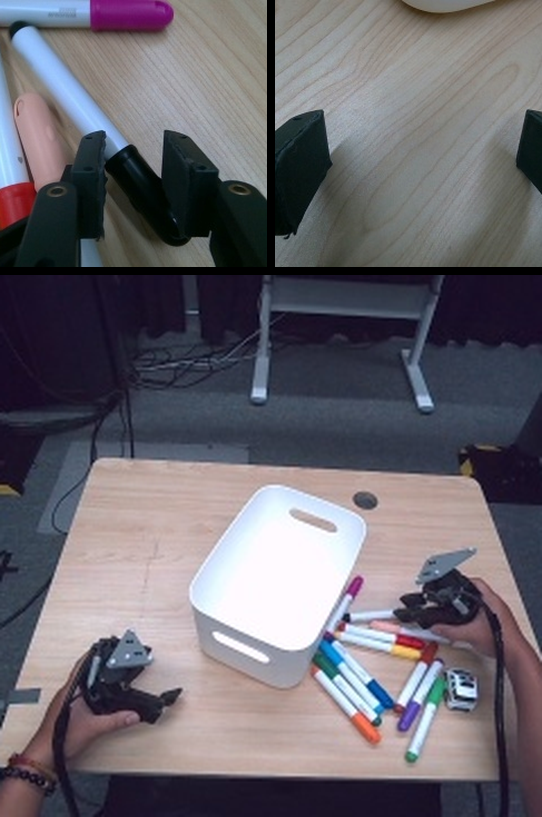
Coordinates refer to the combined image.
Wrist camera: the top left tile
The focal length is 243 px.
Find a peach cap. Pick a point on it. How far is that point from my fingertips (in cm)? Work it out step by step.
Where the fingertips would meet: at (133, 147), depth ≈ 11.2 cm
Peach cap: at (40, 138), depth ≈ 10.9 cm
Forward = object depth - fingertip depth = 10.9 - 11.2 = -0.3 cm
Right of the fingertips ≈ -4.2 cm
Down from the fingertips ≈ -0.4 cm
Total distance = √(forward² + right² + down²) = √((-0.3)² + (-4.2)² + (-0.4)²) = 4.2 cm
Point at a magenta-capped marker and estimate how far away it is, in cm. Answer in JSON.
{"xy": [47, 12], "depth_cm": 13.1}
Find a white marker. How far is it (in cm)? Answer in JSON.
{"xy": [62, 90], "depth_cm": 11.9}
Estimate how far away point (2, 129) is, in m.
0.109
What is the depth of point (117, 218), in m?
0.113
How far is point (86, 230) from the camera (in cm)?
6.9
